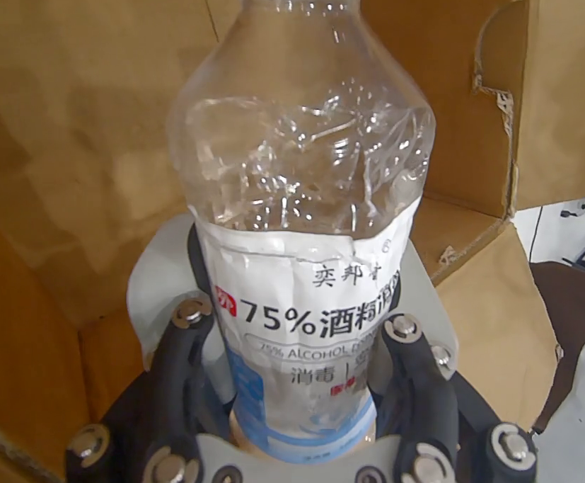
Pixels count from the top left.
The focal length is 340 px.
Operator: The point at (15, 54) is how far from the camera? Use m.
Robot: 0.183 m.
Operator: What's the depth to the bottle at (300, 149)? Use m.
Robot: 0.066 m.
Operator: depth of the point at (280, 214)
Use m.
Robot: 0.070 m.
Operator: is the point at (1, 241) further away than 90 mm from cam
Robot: Yes.
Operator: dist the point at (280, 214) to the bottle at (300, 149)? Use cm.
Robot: 1.4 cm.
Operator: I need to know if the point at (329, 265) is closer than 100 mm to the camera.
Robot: Yes.
